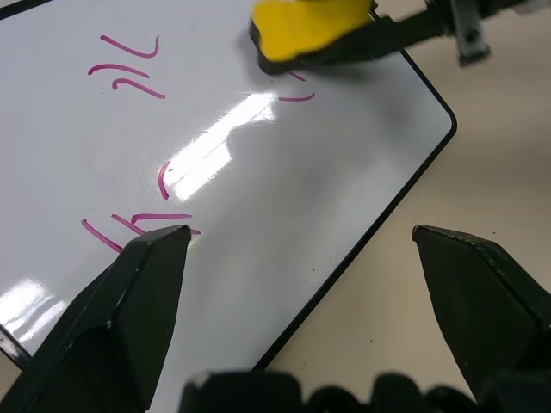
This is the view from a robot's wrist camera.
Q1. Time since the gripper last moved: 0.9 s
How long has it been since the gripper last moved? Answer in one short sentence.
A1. The gripper last moved 0.9 s ago.

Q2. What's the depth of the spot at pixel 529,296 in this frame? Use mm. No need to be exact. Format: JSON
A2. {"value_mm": 64}

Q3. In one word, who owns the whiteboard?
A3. Unknown

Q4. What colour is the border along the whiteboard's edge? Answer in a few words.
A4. Black

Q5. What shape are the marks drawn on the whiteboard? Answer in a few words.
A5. Short, curved lines

